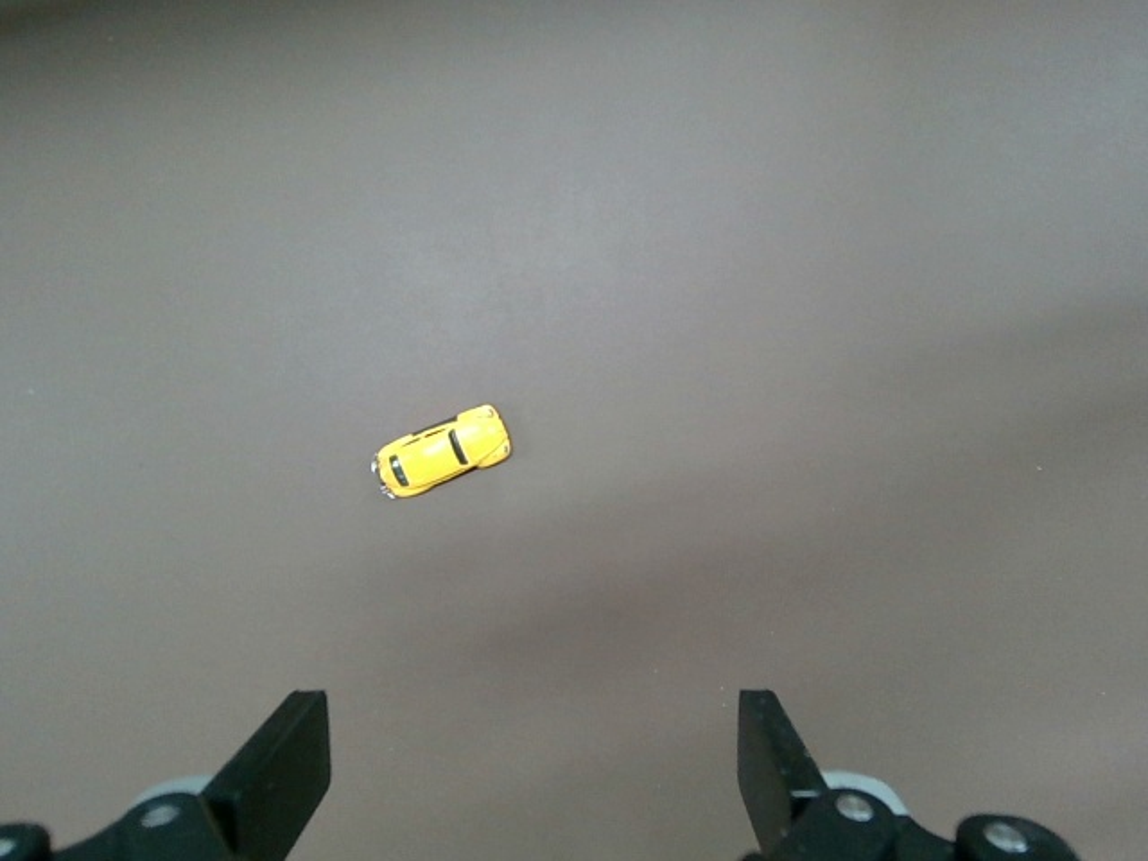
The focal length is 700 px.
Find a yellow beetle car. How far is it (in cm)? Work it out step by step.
Location: (433, 456)
Opposite edges: (379, 478), (505, 428)
Size in the image = sqrt((505 - 379)**2 + (478 - 428)**2) = 136 px
True size ~ 10.8 cm
Depth = focal length * true size / size in the image = 700 * 10.8 / 136 = 55.6 cm
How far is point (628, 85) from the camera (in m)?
0.557
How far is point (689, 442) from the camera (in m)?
0.587
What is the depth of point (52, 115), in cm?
53.1
